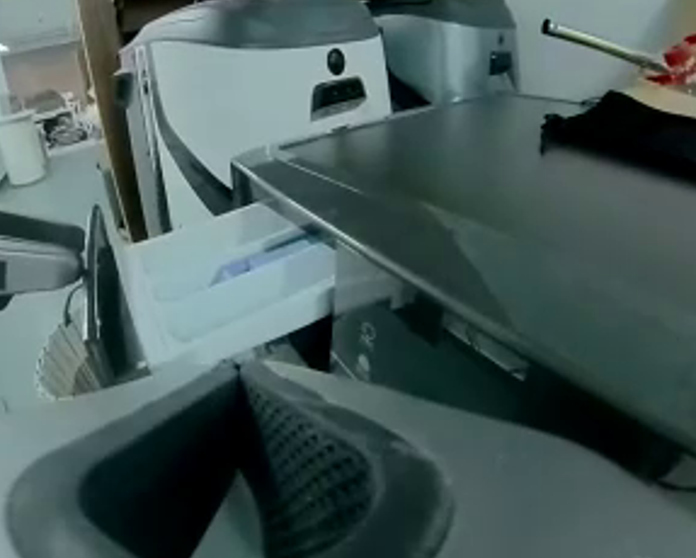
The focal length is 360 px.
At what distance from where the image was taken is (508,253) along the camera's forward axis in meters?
0.195

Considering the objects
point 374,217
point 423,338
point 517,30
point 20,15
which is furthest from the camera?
point 20,15

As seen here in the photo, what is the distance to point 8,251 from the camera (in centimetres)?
15.2

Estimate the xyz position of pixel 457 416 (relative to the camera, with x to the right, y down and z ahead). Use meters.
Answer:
(0.025, 0.031, 0.087)

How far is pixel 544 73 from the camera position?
1236 mm

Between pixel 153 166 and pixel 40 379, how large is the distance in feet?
1.792

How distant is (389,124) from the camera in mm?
441

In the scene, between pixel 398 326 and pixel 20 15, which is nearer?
pixel 398 326

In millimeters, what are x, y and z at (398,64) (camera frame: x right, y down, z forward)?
(191, -662, 1055)

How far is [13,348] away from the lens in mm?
1176

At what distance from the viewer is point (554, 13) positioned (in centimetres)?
108.0

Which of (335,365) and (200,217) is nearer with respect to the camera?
(335,365)

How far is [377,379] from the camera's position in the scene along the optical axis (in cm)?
23.4

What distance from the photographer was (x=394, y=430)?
0.082 meters

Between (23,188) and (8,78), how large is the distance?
5.030 ft

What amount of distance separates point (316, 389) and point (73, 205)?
3.175m

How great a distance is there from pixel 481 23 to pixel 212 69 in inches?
33.60

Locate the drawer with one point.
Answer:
[226,272]
